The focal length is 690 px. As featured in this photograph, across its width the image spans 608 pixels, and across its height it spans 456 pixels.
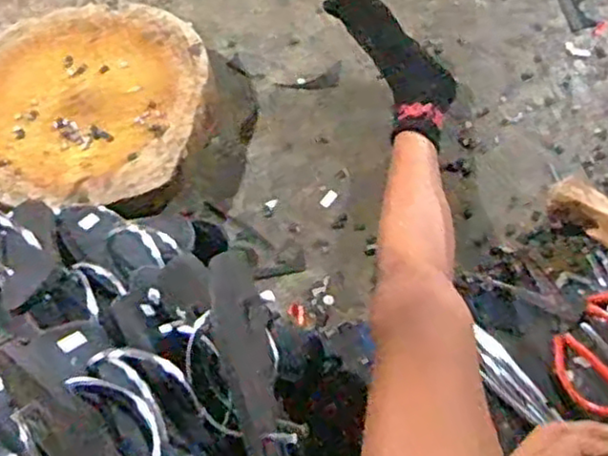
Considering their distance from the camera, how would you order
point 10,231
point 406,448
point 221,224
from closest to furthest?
point 406,448
point 10,231
point 221,224

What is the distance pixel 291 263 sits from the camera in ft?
2.908

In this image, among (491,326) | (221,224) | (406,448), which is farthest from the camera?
(221,224)

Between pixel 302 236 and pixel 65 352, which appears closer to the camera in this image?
pixel 65 352

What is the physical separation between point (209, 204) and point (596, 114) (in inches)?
21.41

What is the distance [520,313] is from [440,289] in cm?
18.0

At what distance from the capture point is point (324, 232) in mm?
904

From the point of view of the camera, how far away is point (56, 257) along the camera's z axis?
719 mm

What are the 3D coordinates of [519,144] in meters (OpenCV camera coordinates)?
(0.290, -0.112, 0.903)

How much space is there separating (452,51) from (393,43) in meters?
0.087

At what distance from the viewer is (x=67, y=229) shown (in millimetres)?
800

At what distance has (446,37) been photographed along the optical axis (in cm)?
95.7

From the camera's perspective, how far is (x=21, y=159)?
0.920 m

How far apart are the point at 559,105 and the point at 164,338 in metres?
0.632

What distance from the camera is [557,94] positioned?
3.124 ft

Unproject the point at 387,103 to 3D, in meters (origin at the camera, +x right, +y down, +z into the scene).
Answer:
(0.117, -0.176, 0.952)

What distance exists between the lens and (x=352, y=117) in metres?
0.954

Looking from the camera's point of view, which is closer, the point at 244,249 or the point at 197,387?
the point at 197,387

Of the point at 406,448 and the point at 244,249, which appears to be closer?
the point at 406,448

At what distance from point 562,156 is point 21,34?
0.784m

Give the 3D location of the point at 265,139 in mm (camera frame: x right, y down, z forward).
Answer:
(-53, -124, 957)

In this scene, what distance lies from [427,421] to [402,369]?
5.2 cm

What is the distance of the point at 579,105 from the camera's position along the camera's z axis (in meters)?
0.940
